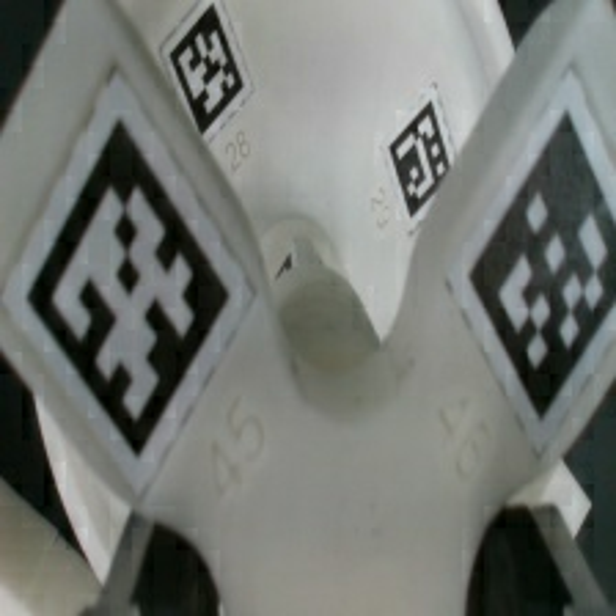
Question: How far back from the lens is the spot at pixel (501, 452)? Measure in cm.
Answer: 7.1 cm

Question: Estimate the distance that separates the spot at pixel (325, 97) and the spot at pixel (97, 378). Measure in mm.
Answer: 129 mm

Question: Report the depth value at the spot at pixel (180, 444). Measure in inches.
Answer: 2.6 in

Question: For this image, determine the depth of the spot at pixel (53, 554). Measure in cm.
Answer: 17.6 cm

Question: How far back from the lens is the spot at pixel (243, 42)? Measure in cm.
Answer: 16.8 cm

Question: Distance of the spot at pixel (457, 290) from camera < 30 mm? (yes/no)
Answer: No

